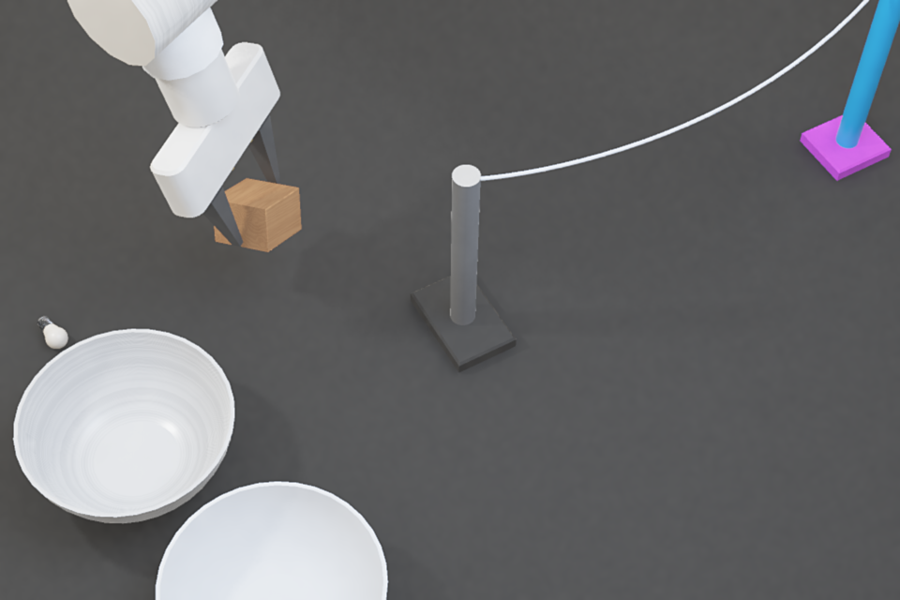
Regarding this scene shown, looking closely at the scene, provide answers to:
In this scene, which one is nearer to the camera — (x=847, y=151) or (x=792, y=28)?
(x=847, y=151)

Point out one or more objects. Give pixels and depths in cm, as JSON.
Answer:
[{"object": "bulb", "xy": [52, 333], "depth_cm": 137.2}]

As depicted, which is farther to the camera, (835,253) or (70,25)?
(70,25)

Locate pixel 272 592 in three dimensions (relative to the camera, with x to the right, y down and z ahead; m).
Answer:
(-0.145, 0.239, 1.243)

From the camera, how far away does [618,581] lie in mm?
1255

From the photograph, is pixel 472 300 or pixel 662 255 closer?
pixel 472 300

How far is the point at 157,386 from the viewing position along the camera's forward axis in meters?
1.34

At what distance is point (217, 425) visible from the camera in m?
1.30

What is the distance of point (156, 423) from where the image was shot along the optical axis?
1.34 metres

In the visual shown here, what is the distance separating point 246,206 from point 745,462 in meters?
0.49

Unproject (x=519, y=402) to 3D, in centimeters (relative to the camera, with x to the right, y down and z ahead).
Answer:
(6.2, 9.2, 135.6)

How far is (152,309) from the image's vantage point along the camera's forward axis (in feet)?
4.63

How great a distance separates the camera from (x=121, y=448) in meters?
1.32

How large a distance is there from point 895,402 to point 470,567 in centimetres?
41.5

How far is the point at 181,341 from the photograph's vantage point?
1310 millimetres

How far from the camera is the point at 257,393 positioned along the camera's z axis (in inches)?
53.53

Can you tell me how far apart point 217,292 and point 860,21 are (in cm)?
75.7

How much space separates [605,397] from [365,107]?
0.42 m
